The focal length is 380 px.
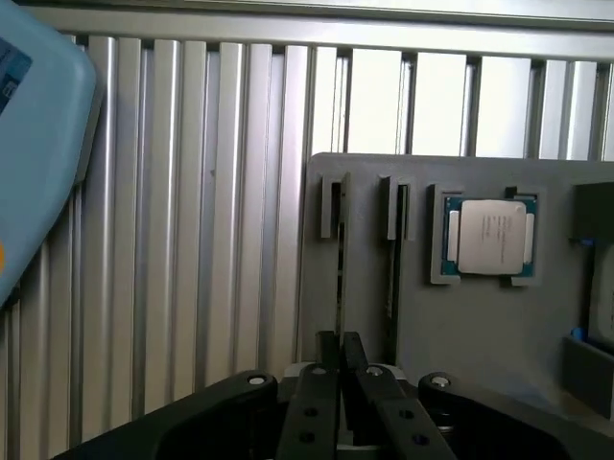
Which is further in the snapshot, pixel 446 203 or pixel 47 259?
pixel 47 259

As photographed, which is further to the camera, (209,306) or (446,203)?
(209,306)

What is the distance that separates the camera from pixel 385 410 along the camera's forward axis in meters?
0.085

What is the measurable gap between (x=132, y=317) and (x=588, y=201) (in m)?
0.281

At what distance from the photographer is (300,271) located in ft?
0.770

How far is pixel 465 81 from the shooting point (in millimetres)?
232

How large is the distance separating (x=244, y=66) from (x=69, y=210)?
0.464 feet

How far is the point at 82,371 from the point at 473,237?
256mm

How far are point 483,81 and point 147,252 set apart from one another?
0.767ft

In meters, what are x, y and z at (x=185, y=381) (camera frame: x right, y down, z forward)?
(-0.077, 0.094, 0.239)

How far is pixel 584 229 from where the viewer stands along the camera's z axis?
0.709 feet

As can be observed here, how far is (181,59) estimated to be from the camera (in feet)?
0.759

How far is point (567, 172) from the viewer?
22.5 centimetres

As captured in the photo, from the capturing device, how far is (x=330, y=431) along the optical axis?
7.8 cm

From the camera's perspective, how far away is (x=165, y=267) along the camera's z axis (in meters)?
0.236

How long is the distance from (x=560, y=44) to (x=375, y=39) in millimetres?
114

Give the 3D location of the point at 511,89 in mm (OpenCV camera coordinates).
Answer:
(126, -89, 230)

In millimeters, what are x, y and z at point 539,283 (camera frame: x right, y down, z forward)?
(136, 28, 217)

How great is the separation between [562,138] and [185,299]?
0.256 metres

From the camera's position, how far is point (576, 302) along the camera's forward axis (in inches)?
8.99
